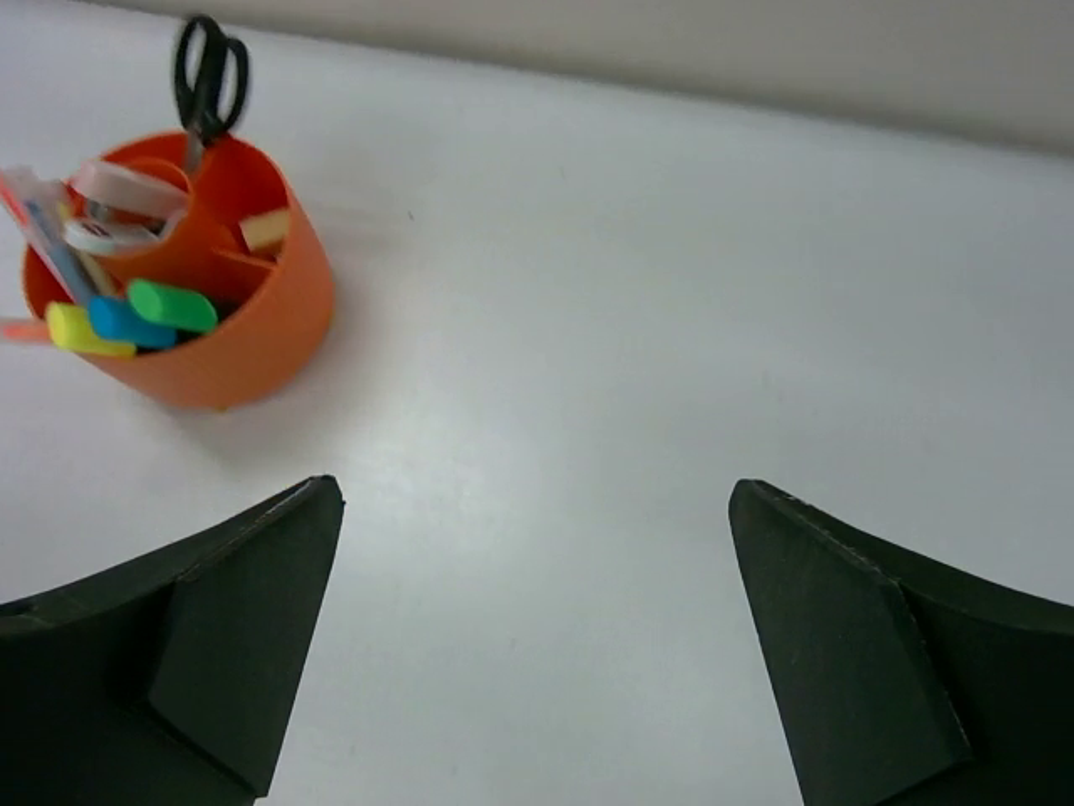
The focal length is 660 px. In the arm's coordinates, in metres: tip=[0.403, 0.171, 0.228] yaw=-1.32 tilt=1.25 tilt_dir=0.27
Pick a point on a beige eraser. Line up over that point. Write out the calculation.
Beige eraser: pixel (262, 230)
Going straight down, the gripper lands at: (558, 599)
Offset right in the image ≈ -0.165 m
Offset up in the image ≈ 0.194 m
Image right, in the arm's axes = (cos(yaw), sin(yaw)) = (cos(-1.32), sin(-1.32)) = (0.248, -0.969)
Image up, in the arm's axes = (-sin(yaw), cos(yaw)) = (0.969, 0.248)
Move = offset right · image right + offset up · image up = -0.165 · (0.248, -0.969) + 0.194 · (0.969, 0.248) = (0.147, 0.208) m
Target = tip + move = (0.403, 0.171) + (0.147, 0.208) = (0.550, 0.379) m
Distance to move = √(0.147² + 0.208²) = 0.255 m
Lined up to begin with (within 0.02 m)? 0.255 ≥ 0.02, so no
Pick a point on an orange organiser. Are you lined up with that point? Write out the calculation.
Orange organiser: pixel (240, 361)
Going straight down, the gripper lands at: (558, 599)
Offset right in the image ≈ -0.169 m
Offset up in the image ≈ 0.117 m
Image right, in the arm's axes = (cos(yaw), sin(yaw)) = (cos(-1.32), sin(-1.32)) = (0.248, -0.969)
Image up, in the arm's axes = (-sin(yaw), cos(yaw)) = (0.969, 0.248)
Move = offset right · image right + offset up · image up = -0.169 · (0.248, -0.969) + 0.117 · (0.969, 0.248) = (0.071, 0.193) m
Target = tip + move = (0.403, 0.171) + (0.071, 0.193) = (0.474, 0.364) m
Distance to move = √(0.071² + 0.193²) = 0.206 m
Lined up (within 0.02 m)? 0.206 ≥ 0.02, so no
